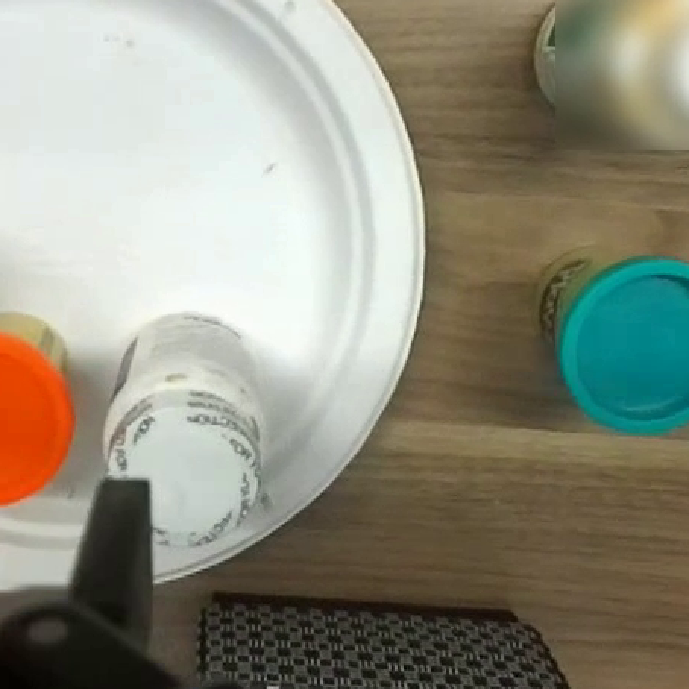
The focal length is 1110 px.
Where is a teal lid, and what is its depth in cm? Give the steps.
Location: (653, 327)
Opposite edges: (650, 258), (650, 431)
Apparent span = 431 - 258 = 173 px
Physical span ≈ 5.0 cm
Depth = focal length * physical span / apparent span = 1110 * 5.0 / 173 = 32.1 cm
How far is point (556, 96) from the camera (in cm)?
33.0
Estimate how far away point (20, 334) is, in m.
0.337
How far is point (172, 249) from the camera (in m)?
0.355
